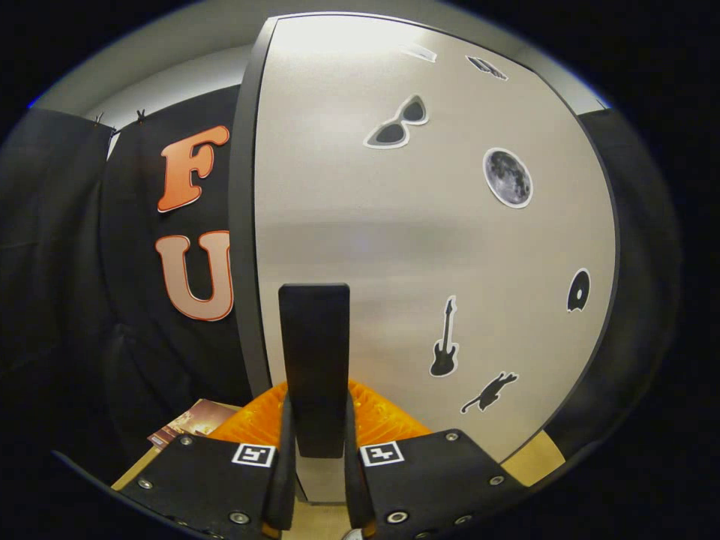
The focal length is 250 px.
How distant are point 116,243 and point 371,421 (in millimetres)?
827

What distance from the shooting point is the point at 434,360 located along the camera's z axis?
0.167m

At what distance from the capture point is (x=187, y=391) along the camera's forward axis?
48.9 centimetres

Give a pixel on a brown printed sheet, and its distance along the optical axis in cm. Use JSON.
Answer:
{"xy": [194, 421], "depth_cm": 28.6}

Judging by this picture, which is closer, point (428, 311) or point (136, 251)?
point (428, 311)

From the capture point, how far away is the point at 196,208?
19.06 inches

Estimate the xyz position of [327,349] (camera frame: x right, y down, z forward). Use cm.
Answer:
(-1.4, 4.2, 10.9)

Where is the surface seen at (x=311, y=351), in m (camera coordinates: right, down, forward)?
(-0.022, 0.044, 0.108)

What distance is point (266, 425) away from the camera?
0.264 feet

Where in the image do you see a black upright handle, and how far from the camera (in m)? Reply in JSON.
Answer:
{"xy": [314, 337], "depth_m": 0.108}

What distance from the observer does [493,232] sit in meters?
0.161

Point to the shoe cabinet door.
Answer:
(419,247)

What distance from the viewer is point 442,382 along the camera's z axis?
17.0 cm

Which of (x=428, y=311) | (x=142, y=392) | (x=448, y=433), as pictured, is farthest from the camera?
(x=142, y=392)

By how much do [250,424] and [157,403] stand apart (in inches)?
30.71

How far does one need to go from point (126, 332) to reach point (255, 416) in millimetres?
753

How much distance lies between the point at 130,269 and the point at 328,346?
0.719 metres

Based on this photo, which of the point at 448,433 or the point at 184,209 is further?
the point at 184,209

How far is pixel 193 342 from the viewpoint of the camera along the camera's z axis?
1.663 feet

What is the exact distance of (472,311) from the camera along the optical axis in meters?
0.166
